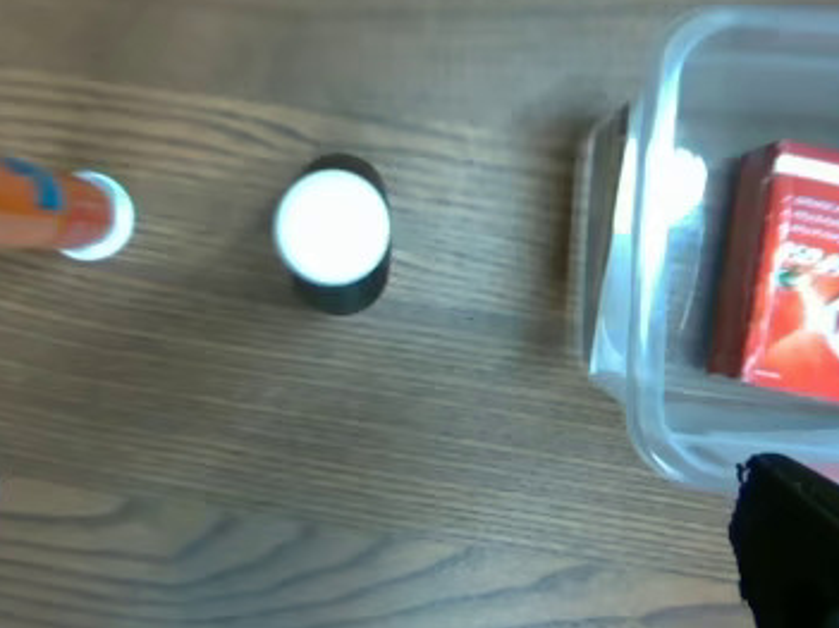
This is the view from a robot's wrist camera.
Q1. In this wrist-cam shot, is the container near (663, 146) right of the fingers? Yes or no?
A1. yes

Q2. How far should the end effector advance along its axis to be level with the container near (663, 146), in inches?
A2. 5.1 in

